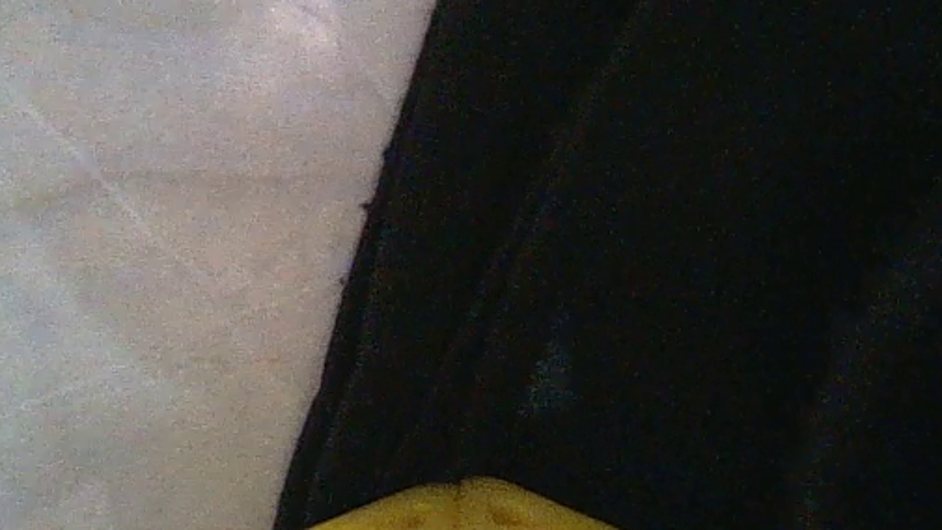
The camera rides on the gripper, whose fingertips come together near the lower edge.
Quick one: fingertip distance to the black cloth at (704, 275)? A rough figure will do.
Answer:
0.04 m
